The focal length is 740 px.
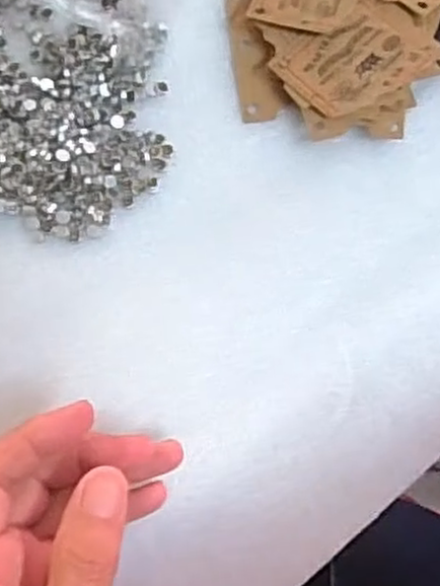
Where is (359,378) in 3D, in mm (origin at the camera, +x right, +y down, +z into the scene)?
(62, 38, 330)

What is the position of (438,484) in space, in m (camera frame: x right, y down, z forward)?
(0.309, 0.270, 1.044)

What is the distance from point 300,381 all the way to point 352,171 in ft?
0.341

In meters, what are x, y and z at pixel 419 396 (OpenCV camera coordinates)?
(0.088, 0.046, 0.326)

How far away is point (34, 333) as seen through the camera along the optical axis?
1.128 ft

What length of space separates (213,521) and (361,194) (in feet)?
0.538

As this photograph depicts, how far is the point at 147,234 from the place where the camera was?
0.355m

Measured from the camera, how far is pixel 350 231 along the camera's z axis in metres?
0.349

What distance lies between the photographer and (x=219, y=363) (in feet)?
1.121

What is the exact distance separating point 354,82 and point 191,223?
0.104 meters

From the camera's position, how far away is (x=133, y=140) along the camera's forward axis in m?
0.360

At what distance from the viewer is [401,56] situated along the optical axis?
0.356 metres

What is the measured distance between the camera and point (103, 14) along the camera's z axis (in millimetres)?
344

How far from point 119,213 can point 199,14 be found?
0.115m

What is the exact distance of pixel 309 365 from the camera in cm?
33.5

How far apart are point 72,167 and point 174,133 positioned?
53 mm

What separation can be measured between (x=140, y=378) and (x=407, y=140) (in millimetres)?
170

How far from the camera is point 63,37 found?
0.383m
